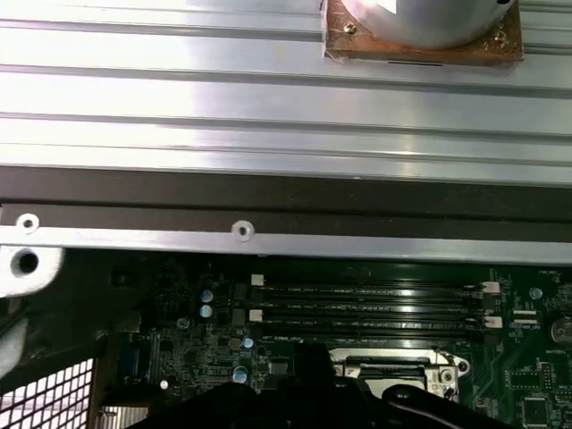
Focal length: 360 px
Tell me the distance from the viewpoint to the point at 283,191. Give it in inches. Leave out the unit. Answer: 3.3
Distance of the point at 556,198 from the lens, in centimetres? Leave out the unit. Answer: 8.5
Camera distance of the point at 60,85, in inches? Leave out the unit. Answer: 10.8
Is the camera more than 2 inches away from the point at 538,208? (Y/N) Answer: Y
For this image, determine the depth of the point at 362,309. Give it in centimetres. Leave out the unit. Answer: 22.4
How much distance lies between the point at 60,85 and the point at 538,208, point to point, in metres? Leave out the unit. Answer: 0.321
